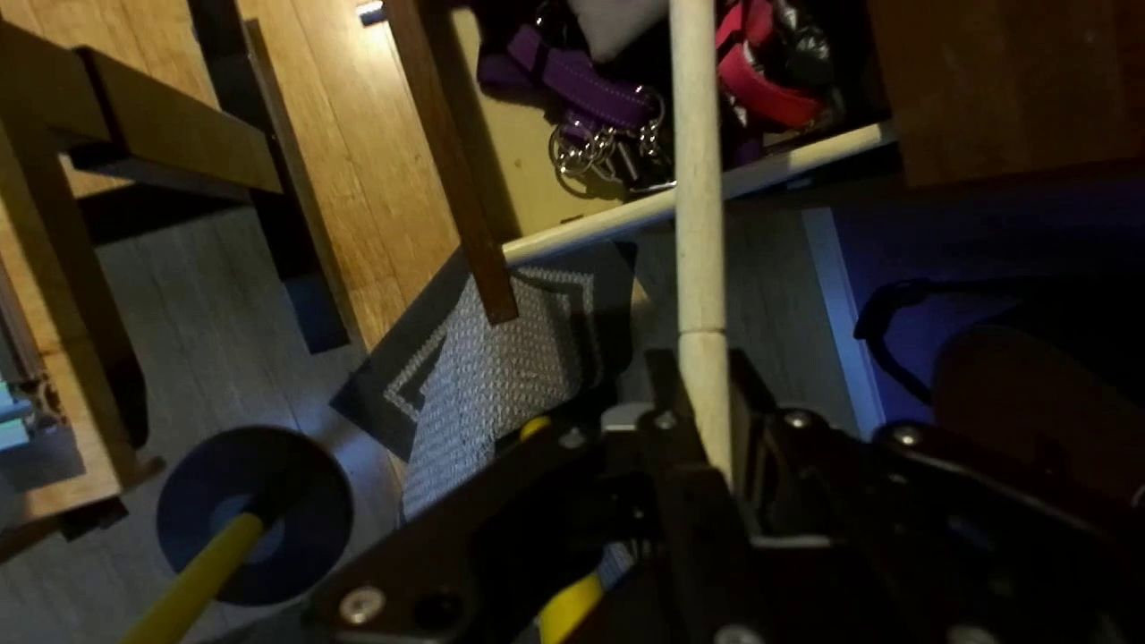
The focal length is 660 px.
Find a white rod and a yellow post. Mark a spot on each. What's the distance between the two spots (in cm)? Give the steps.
White rod: pixel (701, 289), depth ≈ 15.6 cm
Yellow post: pixel (176, 615), depth ≈ 90.4 cm
Difference in the image plane ≈ 70.9 cm
Depth difference = 90.4 - 15.6 = 74.8 cm
Distance = sqrt(difference in the image plane^2 + depth difference^2) = sqrt(70.9^2 + 74.8^2) = 103.1 cm
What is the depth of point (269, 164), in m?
1.059
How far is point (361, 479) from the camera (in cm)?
131.1
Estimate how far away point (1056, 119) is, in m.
0.242
